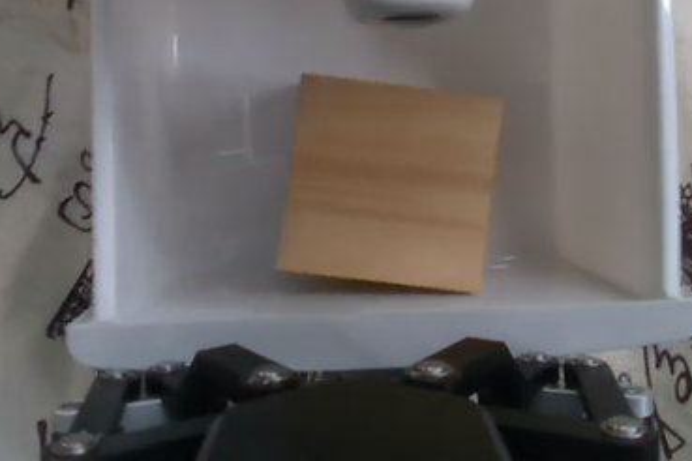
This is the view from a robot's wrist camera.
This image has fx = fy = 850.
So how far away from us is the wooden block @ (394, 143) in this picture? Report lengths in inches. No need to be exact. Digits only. 9
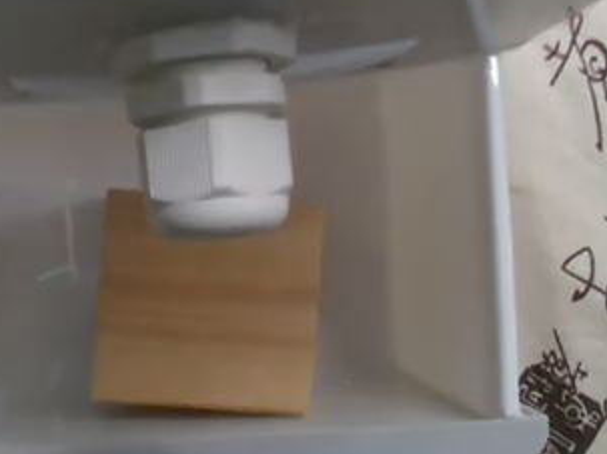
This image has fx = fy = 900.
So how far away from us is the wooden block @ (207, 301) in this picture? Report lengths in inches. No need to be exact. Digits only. 9
